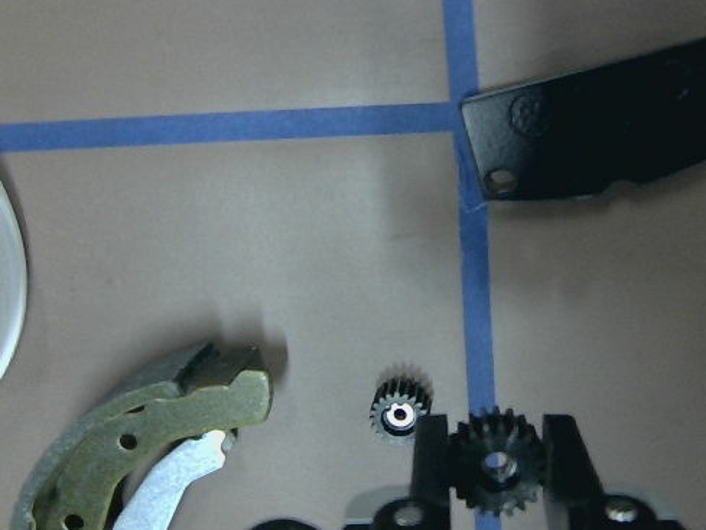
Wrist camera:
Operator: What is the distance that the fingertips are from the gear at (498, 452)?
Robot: 1.3 cm.
